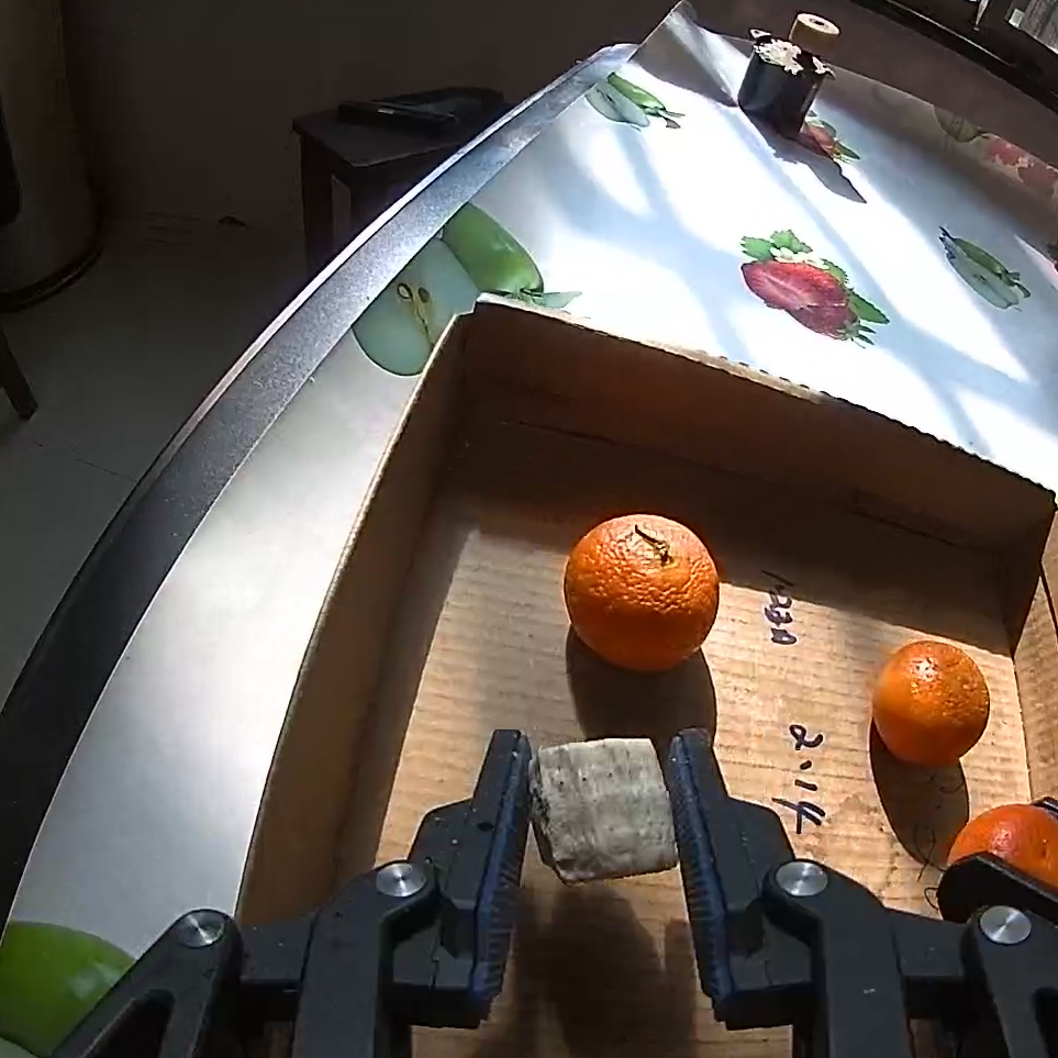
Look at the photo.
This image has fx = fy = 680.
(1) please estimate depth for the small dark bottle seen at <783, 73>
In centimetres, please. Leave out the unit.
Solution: 38.0
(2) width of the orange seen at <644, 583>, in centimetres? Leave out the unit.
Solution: 3.4
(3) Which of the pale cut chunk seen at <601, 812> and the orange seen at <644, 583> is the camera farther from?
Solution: orange
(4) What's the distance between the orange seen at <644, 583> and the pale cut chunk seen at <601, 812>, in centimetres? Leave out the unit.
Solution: 5.1
